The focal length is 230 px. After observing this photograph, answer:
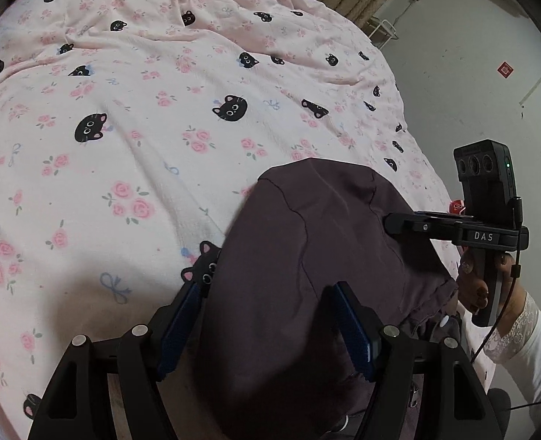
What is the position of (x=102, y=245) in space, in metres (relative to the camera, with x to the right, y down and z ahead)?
(-0.085, 0.012, 0.090)

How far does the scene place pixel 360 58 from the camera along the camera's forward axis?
0.422 m

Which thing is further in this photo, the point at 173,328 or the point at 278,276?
the point at 278,276

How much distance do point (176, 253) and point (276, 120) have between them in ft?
0.550

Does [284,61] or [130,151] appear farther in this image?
[284,61]

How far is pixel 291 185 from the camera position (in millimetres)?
135

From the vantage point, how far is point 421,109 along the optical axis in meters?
1.151

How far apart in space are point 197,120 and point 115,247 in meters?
0.122

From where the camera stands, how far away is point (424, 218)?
0.169m

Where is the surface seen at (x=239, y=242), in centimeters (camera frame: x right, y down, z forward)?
(-1.5, 1.1, 11.2)

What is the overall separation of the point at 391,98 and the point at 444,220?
509 mm

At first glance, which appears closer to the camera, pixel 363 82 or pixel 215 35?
pixel 215 35

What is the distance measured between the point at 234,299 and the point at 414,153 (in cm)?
57.9

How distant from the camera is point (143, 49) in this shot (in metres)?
0.190

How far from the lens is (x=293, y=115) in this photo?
0.775 feet

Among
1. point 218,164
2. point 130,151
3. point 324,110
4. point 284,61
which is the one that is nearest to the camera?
point 130,151

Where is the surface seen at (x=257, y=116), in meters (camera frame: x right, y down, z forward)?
(-0.012, -0.101, 0.204)

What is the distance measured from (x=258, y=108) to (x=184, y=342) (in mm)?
214

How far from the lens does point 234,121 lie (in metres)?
0.187

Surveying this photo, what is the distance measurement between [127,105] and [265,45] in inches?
11.84

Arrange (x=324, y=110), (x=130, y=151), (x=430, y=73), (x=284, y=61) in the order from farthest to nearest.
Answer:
(x=430, y=73) → (x=284, y=61) → (x=324, y=110) → (x=130, y=151)

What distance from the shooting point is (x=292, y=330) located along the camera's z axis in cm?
10.1

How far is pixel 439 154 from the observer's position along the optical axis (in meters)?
1.110
